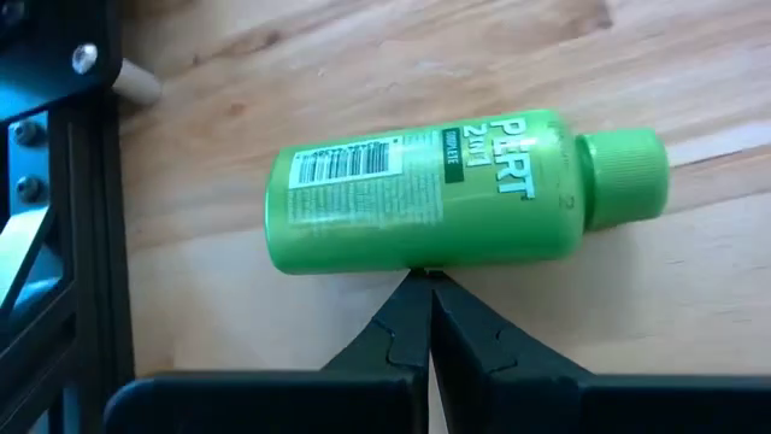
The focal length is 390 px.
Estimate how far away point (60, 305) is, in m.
0.126
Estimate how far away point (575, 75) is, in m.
0.116
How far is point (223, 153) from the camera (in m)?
0.140
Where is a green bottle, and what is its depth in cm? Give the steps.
Location: (464, 189)
Endpoints: (264, 213), (668, 171)
Span in the image = √((668 - 264)² + (213 - 171)²) = 406 px
True span ≈ 9.4 cm
Distance from the camera = focal length · true span / span in the image = 390 · 9.4 / 406 = 9.0 cm
